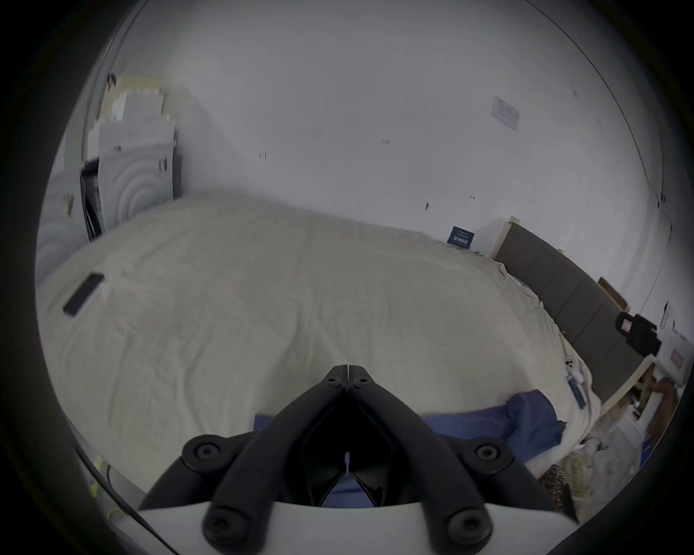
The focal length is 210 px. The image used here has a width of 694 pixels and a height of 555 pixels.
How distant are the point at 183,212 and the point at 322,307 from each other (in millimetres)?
788

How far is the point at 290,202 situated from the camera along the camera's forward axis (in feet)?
3.60

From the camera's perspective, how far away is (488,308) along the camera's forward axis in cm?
60.7

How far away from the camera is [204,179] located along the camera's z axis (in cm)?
99.8

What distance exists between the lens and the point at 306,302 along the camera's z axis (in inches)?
17.28

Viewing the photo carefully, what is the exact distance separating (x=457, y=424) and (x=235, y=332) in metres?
0.44

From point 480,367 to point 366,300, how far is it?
330mm

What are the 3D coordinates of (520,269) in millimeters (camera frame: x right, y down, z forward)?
(975, -49, 886)

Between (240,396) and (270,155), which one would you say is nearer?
(240,396)

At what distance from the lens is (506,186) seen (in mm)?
972

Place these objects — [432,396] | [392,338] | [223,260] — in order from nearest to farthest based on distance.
1. [432,396]
2. [392,338]
3. [223,260]

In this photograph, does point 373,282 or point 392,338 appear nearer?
point 392,338

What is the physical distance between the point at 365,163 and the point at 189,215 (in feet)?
2.93

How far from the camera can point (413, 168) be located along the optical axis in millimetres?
985

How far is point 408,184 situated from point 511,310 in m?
0.82

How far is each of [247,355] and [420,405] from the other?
12.18 inches

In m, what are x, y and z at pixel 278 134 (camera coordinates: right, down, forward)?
(-0.372, -0.773, 0.892)

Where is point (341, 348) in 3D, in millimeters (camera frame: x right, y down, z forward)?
(-12, 131, 366)

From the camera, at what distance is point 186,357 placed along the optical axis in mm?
255

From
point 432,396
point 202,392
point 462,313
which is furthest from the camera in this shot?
point 462,313

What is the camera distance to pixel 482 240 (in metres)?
1.19

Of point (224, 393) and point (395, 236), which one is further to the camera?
point (395, 236)

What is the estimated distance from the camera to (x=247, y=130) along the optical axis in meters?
0.86
